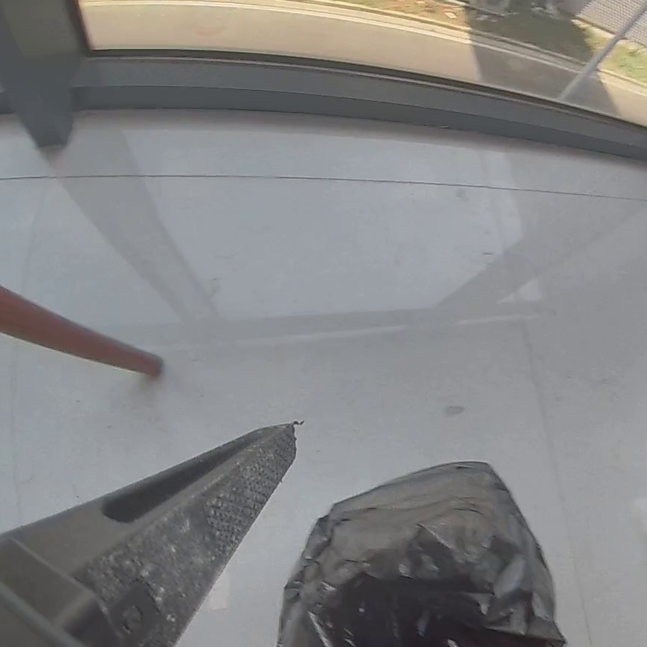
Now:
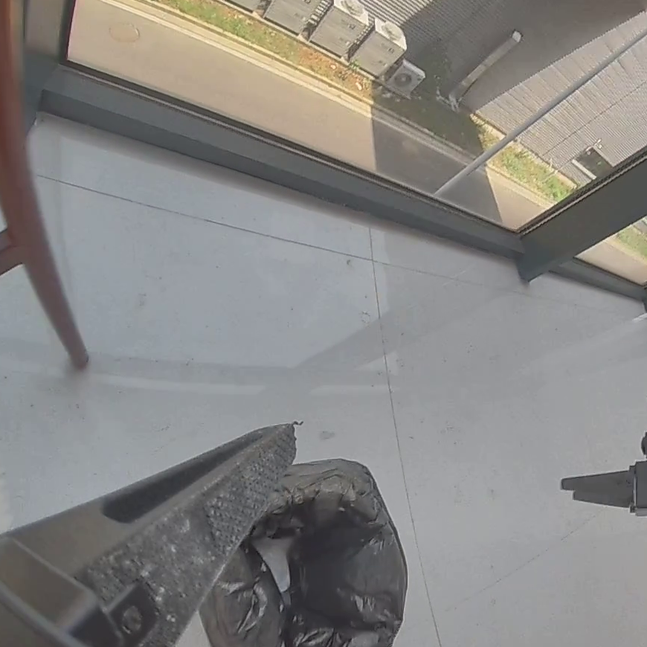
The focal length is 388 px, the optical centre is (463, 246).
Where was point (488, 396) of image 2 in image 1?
[644, 333]
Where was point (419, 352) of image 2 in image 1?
[558, 291]
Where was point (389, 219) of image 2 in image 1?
[501, 134]
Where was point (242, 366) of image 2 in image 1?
[345, 340]
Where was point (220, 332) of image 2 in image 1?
[314, 304]
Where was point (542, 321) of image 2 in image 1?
out of view
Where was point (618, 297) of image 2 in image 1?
out of view
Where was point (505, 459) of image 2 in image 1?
out of view
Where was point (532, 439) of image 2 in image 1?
out of view
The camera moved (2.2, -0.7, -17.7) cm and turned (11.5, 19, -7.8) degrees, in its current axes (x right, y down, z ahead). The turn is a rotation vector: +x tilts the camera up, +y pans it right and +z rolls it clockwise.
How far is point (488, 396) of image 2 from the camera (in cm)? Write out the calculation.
Same point in image 1: (644, 333)
Lens distortion: too large to triangulate
Estimated depth: about 102.2 cm
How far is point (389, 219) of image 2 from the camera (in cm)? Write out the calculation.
Same point in image 1: (501, 134)
Lens distortion: small
Corrected for the turn = (501, 134) rotated by (-11.5, -19, 7.8) degrees = (381, 211)
Disparity in x = 381 - 389 = -8 px, too small to triangulate
Estimated depth: about 106.6 cm
